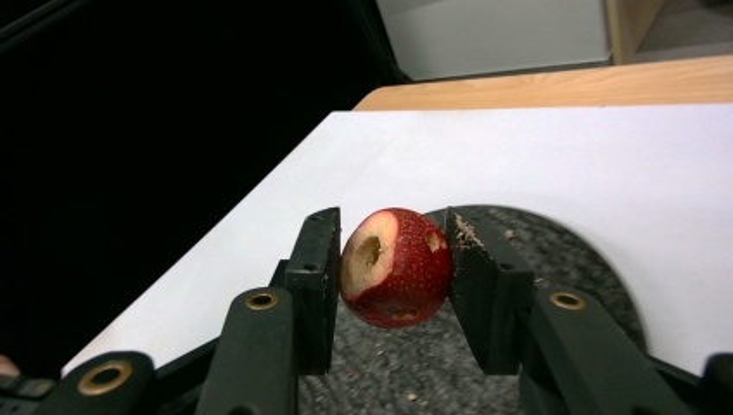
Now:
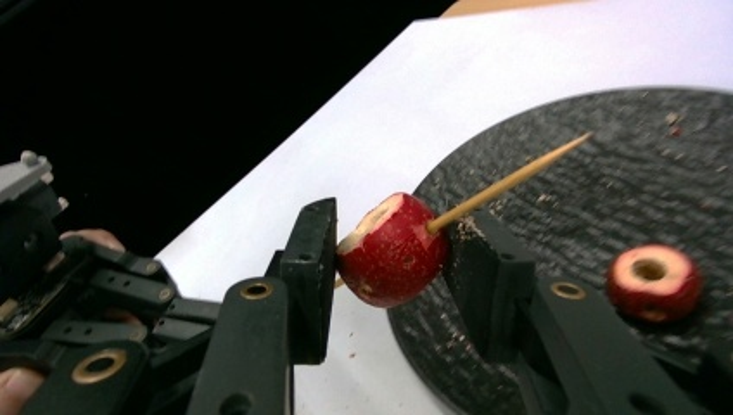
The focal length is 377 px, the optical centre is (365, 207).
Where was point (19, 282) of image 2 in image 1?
out of view
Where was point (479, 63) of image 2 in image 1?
[383, 160]
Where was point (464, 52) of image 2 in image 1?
[371, 148]
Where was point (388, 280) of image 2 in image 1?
on the gripper
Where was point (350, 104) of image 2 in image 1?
[274, 191]
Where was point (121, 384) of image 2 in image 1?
on the gripper
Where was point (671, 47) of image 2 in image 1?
[516, 163]
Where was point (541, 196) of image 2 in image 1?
hidden
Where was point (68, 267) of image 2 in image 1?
out of view
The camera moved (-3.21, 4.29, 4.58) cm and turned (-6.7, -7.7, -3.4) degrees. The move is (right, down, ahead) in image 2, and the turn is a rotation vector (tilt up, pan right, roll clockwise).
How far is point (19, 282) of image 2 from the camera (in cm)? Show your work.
In image 1: out of view, so can't triangulate
Depth ≈ 17.5 cm
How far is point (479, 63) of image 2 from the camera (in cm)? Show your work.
In image 1: (383, 160)
Lens distortion: small
Corrected for the turn = (383, 160) rotated by (6.7, 7.7, 3.4) degrees = (440, 116)
Parallax in y = 116 − 63 = 53 px
Pixels from centre = 116 − 207 = -91 px
Depth = (focal length × move down − pixels from centre × move ahead) ÷ parallax = (377 × 4.29 − (-91) × 4.58) ÷ 53 = (1617.33 − (-416.78)) ÷ 53 = 2034.11 ÷ 53 = 38.4 cm
